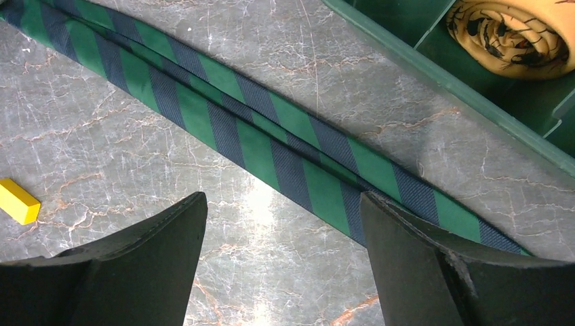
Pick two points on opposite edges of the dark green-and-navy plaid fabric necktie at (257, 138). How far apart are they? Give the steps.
Physical span: about 6.1 cm
Endpoints: (241, 165), (283, 98)
Apparent span = sqrt((283 - 241)^2 + (165 - 98)^2) = 79 px
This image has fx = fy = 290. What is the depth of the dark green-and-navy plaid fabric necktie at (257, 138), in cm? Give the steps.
Depth = focal length * physical span / apparent span = 290 * 6.1 / 79 = 22.4 cm
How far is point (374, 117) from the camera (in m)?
0.200
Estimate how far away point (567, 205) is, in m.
0.178
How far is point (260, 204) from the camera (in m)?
0.236
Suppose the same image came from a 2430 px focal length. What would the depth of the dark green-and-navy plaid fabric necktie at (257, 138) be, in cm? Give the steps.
Depth = focal length * physical span / apparent span = 2430 * 6.1 / 79 = 187.6 cm
